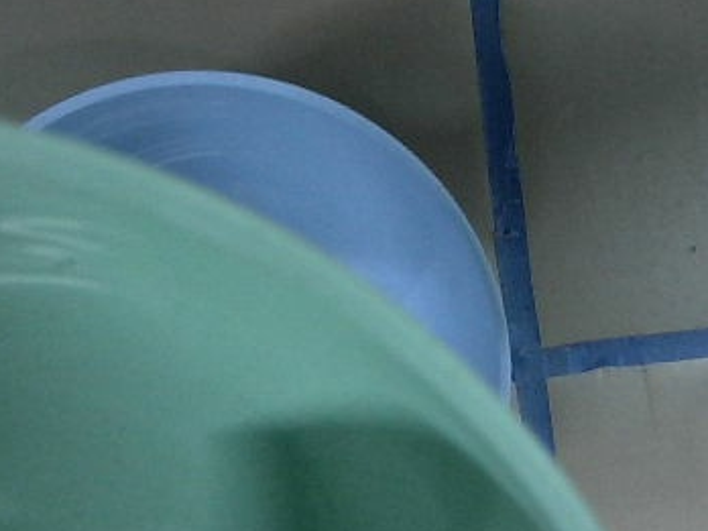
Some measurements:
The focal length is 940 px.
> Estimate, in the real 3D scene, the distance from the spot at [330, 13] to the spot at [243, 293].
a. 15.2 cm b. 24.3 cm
a
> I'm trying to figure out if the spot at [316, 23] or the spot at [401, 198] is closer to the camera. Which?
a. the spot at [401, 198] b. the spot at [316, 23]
a
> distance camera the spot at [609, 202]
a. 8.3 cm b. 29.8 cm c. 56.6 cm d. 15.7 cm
b
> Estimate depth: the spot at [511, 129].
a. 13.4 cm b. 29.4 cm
b
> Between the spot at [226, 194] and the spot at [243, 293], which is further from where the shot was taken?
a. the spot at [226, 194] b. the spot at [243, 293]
a
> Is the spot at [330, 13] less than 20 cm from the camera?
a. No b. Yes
a
